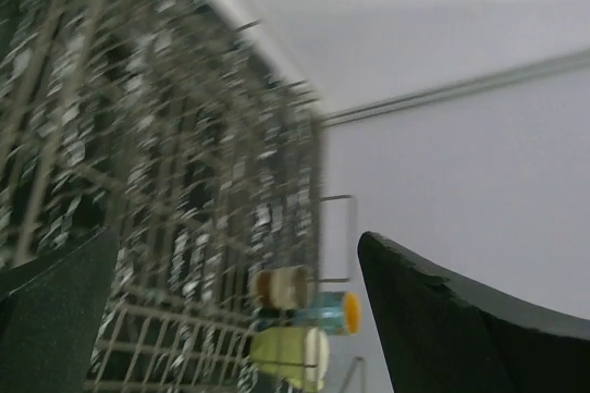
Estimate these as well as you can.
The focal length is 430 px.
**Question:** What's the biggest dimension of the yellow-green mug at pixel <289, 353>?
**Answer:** 129 mm end to end.

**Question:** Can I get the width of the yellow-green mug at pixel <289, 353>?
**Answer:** It's about 84 mm across.

